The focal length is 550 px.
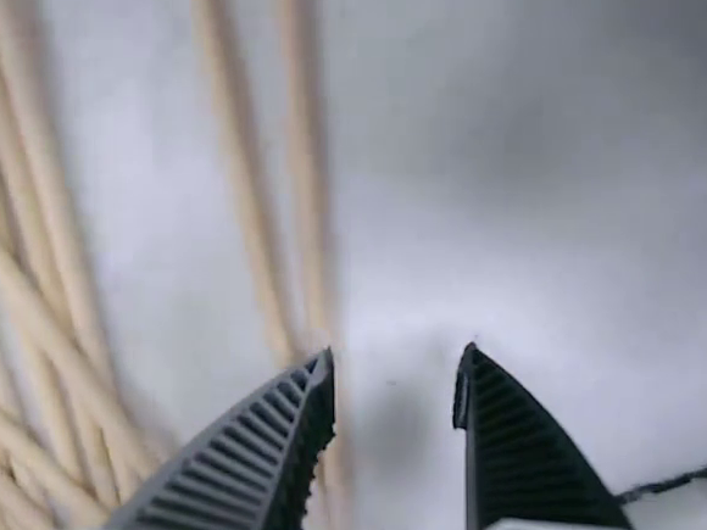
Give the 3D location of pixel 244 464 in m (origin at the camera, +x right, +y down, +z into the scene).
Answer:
(-0.018, 0.033, 0.092)

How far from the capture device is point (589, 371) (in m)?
0.140

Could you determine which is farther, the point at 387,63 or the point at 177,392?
the point at 177,392

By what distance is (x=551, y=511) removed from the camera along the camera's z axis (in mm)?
79

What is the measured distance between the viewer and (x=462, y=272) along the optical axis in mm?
130

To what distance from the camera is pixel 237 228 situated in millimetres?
127

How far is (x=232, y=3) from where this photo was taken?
109mm

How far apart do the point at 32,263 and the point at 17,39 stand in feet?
0.162

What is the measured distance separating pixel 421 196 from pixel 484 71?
2.9cm

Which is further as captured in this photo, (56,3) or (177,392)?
(177,392)

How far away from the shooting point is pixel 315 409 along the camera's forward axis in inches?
4.39

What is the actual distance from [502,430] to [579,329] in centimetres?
5.1

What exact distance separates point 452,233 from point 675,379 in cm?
7.2

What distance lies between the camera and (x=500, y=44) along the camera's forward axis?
0.362 ft

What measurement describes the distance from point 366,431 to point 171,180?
0.268 ft

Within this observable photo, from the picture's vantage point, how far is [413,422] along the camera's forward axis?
5.79 inches

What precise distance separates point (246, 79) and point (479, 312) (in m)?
0.075

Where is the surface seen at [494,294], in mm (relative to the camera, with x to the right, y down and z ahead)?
(34, 7, 132)

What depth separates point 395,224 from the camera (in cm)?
12.6

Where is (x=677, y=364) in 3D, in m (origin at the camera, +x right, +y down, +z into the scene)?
(0.083, 0.025, 0.138)
